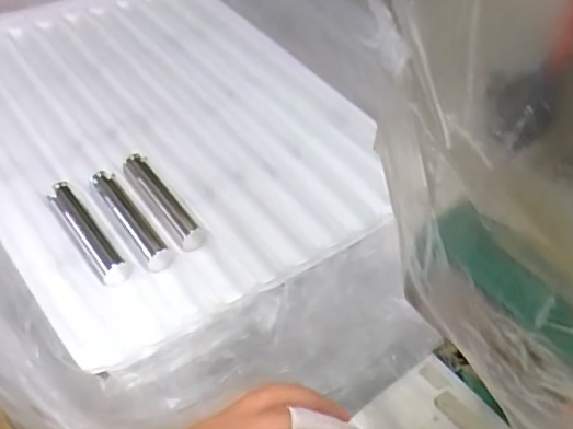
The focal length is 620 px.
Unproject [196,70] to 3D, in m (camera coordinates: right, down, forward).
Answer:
(-0.084, -0.135, 0.575)

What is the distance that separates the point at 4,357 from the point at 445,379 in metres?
0.28

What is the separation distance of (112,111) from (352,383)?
31.8cm

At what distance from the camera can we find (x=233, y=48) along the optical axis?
23.79 inches

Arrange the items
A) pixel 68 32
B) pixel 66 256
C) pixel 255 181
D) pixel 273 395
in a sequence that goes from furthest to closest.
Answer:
pixel 68 32
pixel 255 181
pixel 66 256
pixel 273 395

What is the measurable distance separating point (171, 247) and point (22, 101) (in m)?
0.22

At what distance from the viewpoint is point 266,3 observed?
25.74 inches

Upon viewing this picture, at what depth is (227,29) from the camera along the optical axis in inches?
25.02

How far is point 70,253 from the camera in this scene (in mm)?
421

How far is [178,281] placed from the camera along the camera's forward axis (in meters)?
0.44

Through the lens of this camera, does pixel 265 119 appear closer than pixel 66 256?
No

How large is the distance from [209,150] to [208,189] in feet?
0.14

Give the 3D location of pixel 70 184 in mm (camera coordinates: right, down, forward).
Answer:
(-160, -22, 452)

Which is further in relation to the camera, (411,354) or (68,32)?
(68,32)

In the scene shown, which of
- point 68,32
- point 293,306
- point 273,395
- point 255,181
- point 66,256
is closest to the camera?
point 273,395

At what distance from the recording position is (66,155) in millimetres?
490

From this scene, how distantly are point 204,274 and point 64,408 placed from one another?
0.13 meters

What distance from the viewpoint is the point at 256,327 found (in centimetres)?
38.2

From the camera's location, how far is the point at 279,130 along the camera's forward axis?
0.53m

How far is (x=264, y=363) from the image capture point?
380 millimetres

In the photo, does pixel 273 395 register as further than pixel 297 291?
No

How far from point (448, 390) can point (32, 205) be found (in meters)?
0.32

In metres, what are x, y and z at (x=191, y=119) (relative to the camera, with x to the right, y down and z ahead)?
(-0.083, -0.082, 0.534)
